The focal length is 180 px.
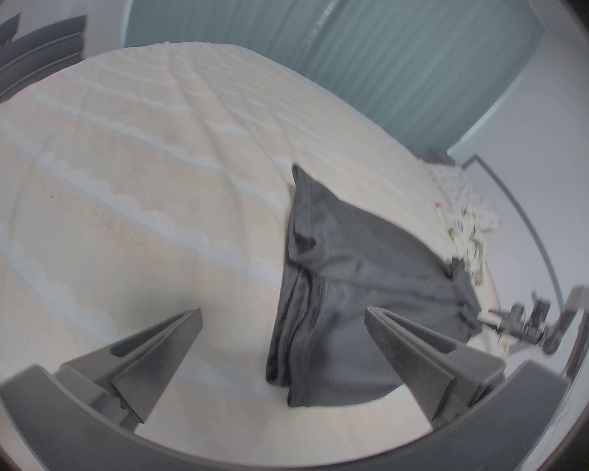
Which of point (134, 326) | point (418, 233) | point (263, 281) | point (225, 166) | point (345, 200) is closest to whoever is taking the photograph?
point (134, 326)

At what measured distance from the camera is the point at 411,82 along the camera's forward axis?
1040 mm

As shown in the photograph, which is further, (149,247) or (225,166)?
(225,166)

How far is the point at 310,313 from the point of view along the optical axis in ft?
0.429

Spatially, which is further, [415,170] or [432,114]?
[432,114]

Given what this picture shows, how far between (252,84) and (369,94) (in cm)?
138.6

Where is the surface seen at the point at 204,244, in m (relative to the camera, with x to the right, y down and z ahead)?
(-0.064, 0.007, 0.118)

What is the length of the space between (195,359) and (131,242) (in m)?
0.082

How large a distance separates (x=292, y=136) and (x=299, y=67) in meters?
1.378

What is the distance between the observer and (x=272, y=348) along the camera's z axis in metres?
0.107

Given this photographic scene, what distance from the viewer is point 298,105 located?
0.407 metres

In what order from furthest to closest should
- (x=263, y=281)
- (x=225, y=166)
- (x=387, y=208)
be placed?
(x=387, y=208), (x=225, y=166), (x=263, y=281)

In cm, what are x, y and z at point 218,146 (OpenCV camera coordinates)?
(-8.4, -10.0, 17.5)

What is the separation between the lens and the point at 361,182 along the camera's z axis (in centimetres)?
32.6

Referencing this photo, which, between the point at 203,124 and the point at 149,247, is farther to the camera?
the point at 203,124

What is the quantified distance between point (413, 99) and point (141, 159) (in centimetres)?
196.1

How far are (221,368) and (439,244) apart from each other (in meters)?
0.579

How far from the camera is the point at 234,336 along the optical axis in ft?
0.325

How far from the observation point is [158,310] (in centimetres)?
8.2

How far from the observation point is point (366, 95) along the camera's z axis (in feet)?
3.921

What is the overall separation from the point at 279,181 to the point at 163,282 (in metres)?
0.147

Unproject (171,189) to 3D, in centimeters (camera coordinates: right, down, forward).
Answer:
(-9.9, -3.7, 12.2)

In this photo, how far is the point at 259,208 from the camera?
0.530ft
